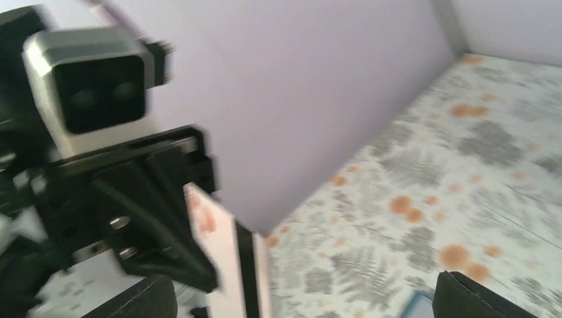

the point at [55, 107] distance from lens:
0.153 metres
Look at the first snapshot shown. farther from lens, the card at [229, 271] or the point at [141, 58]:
the point at [141, 58]
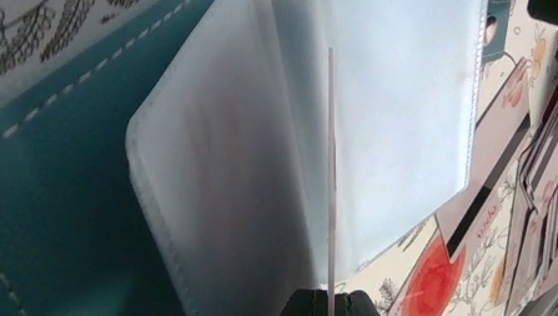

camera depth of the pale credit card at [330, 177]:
0.133 metres
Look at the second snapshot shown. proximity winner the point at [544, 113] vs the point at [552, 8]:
the point at [552, 8]
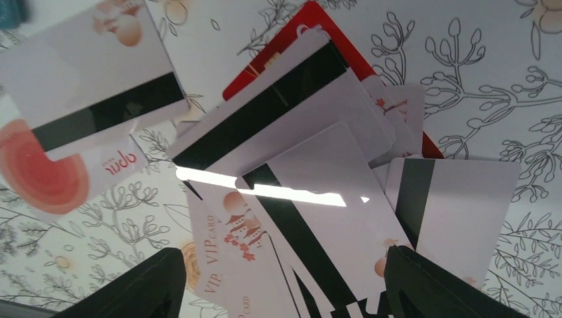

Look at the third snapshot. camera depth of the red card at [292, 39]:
0.112 metres
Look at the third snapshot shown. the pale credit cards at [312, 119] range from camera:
0.119 metres
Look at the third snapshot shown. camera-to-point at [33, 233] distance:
0.171 metres
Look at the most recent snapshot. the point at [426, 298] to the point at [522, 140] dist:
0.085 metres
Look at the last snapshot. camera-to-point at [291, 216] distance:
0.135 metres
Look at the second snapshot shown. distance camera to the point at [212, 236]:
0.076 metres
